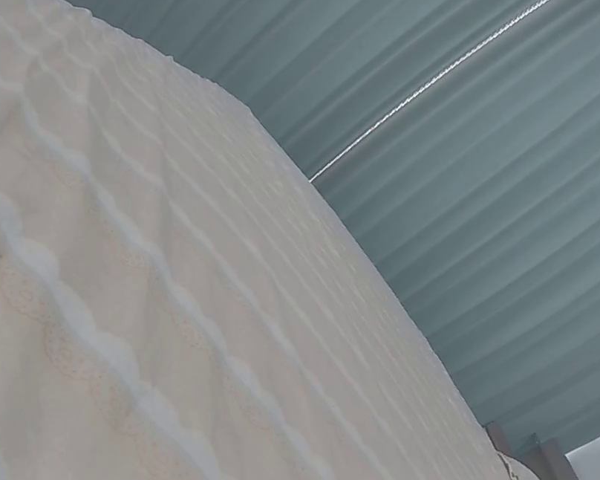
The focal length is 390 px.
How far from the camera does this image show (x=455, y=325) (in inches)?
60.43

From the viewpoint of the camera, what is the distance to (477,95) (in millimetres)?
1396

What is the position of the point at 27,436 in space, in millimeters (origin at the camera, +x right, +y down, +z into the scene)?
(-83, 56, 88)

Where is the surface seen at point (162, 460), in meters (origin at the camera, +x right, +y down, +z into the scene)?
(-0.052, 0.084, 0.125)

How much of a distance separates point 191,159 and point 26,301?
31.4cm

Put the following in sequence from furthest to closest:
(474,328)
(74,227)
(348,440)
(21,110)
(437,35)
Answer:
(474,328) → (437,35) → (348,440) → (21,110) → (74,227)

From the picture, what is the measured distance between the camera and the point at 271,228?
1.593ft

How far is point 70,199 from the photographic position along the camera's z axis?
191 mm

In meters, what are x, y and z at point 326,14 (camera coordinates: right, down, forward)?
(0.120, -0.849, 1.434)

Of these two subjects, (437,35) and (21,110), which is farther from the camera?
(437,35)

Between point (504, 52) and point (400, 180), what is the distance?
24.42 inches

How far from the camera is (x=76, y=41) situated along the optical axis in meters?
0.397

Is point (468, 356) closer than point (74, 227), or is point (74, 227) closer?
point (74, 227)

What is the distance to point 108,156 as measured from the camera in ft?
0.861

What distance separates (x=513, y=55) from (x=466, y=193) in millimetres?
544

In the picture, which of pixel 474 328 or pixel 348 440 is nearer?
pixel 348 440

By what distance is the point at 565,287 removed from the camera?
56.49 inches

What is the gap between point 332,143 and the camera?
151.3 cm

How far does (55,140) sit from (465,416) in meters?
1.170

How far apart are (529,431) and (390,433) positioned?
1700 millimetres

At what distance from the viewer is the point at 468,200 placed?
1.462 meters

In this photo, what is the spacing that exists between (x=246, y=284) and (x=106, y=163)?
0.140 m

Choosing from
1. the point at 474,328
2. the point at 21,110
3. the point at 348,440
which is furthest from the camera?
the point at 474,328
